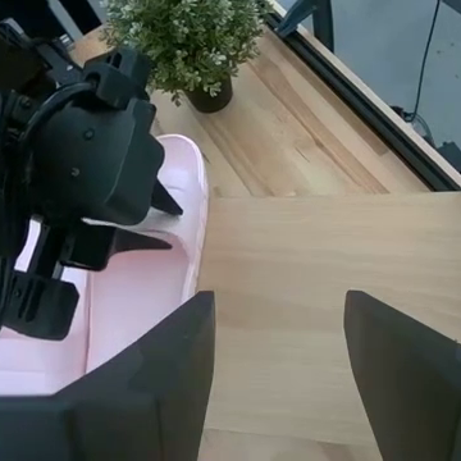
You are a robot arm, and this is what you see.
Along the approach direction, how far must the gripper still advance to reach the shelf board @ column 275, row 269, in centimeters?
22.4

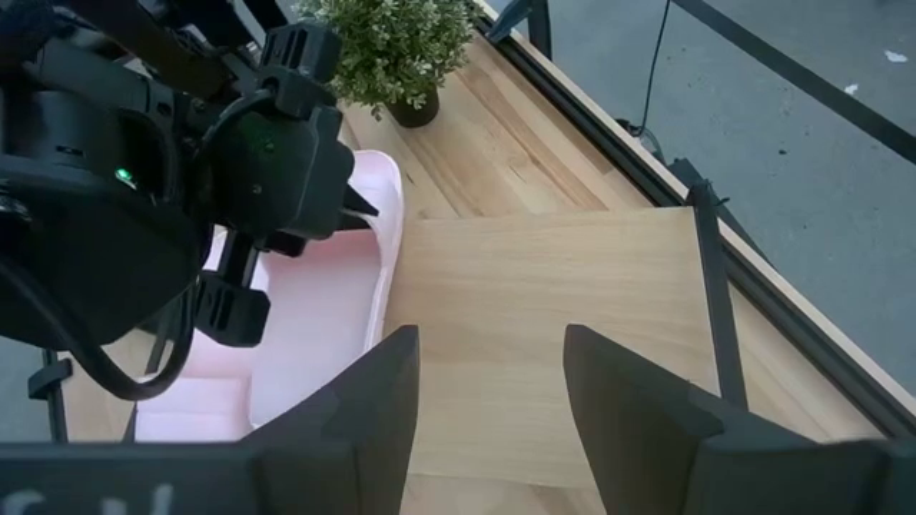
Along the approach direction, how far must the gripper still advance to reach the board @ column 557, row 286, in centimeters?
22.2

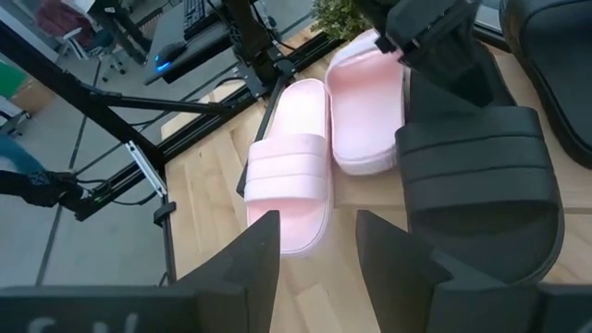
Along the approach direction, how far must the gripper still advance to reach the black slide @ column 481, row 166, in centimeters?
11.4

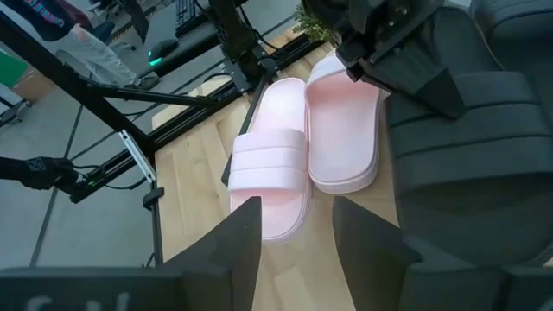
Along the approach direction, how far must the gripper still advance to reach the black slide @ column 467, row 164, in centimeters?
9.4

